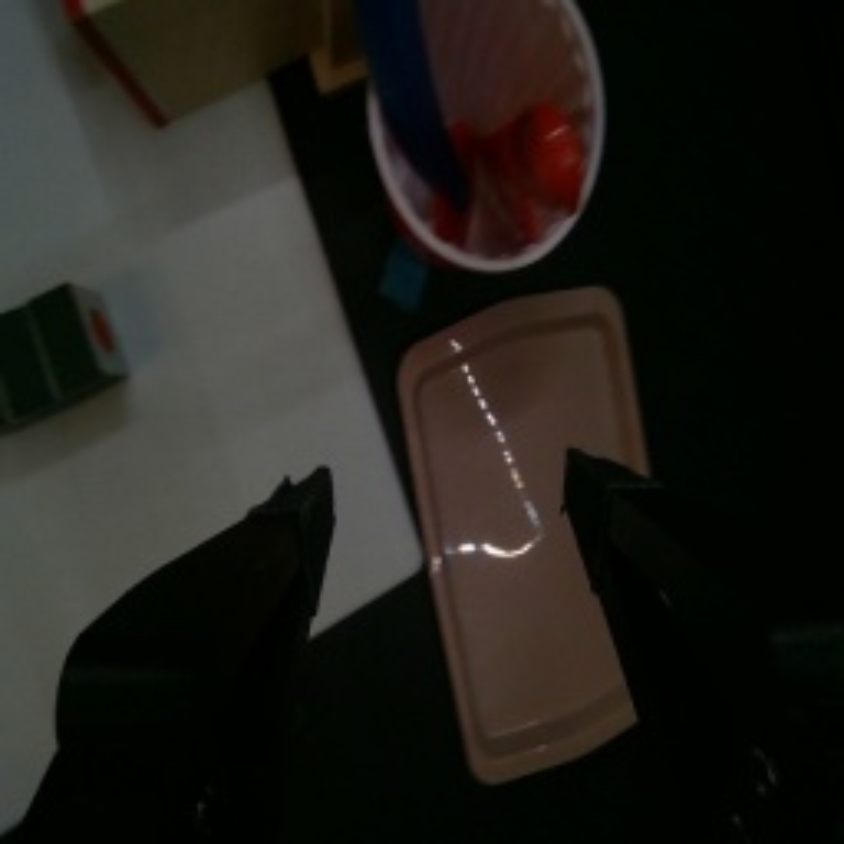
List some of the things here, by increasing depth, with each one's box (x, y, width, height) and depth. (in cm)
- cardboard box: [63, 0, 260, 125]; 24.8 cm
- white plastic cup: [366, 0, 237, 274]; 27.1 cm
- small blue block: [379, 241, 50, 72]; 31.6 cm
- pink plastic tray: [399, 287, 247, 498]; 33.1 cm

